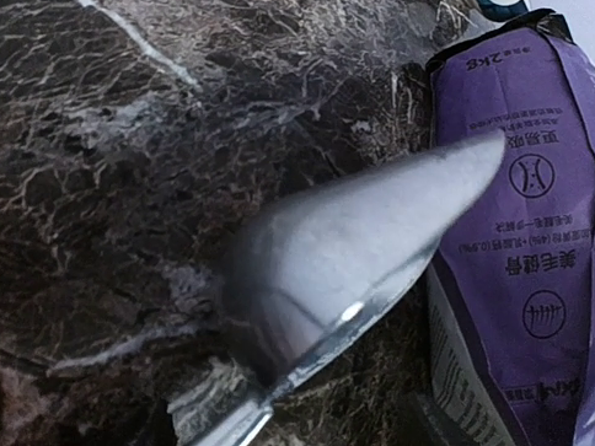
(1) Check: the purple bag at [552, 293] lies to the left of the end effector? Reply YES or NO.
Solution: NO.
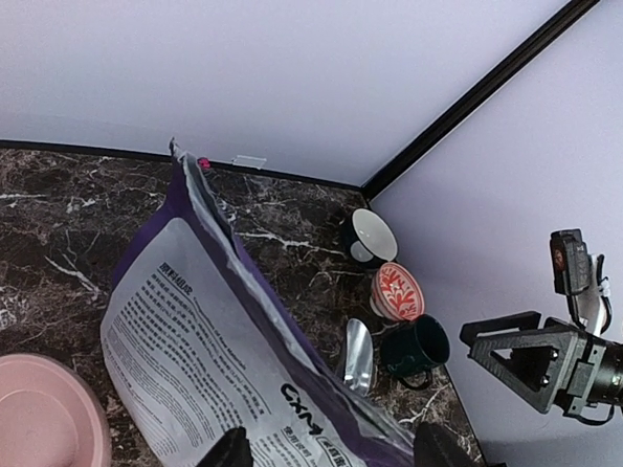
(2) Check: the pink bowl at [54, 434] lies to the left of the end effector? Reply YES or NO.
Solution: YES.
